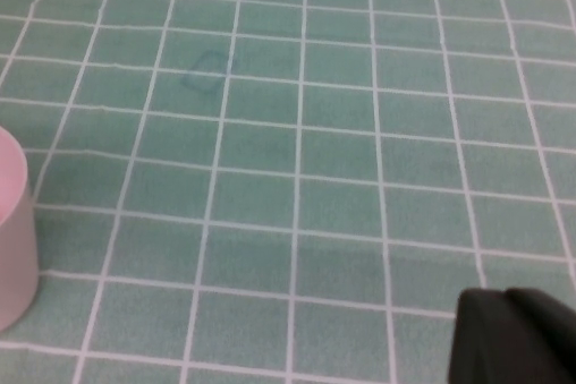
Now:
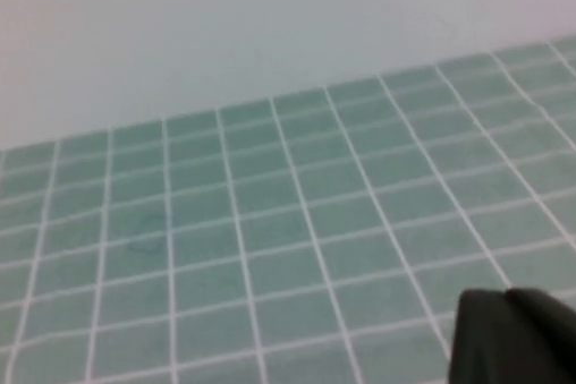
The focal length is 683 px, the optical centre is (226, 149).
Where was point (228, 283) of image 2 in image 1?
[278, 151]
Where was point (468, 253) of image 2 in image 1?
[534, 195]
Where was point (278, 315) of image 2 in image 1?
[322, 201]
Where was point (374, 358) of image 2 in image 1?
[409, 275]
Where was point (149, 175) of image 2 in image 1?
[218, 4]
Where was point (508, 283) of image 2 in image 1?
[566, 239]
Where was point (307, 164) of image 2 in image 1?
[390, 45]
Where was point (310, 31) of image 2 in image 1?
out of view
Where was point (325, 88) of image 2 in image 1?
out of view
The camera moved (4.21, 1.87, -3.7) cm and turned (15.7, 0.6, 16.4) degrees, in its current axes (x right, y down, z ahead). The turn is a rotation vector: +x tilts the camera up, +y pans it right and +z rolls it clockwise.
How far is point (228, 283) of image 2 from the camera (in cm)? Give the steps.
Match in image 1: (278, 151)
Lens distortion: small
Corrected for the turn = (278, 151) rotated by (-15.7, -0.6, -16.4) degrees = (298, 326)
Disparity in x = 298 - 228 = 70 px
Pixels from centre = 298 - 226 = 72 px
Depth = (focal length * move right - pixels from centre * move ahead) / disparity = (683 * 4.21 - 72 * (-3.7)) / 70 = (2875.43 - (-266.4)) / 70 = 3141.83 / 70 = 44.9 cm
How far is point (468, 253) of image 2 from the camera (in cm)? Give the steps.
Match in image 1: (534, 195)
Lens distortion: small
Corrected for the turn = (534, 195) rotated by (-15.7, -0.6, -16.4) degrees = (565, 294)
Disparity in x = 565 - 468 = 97 px
Pixels from centre = 565 - 226 = 339 px
Depth = (focal length * move right - pixels from centre * move ahead) / disparity = (683 * 4.21 - 339 * (-3.7)) / 97 = (2875.43 - (-1254.3)) / 97 = 4129.73 / 97 = 42.6 cm
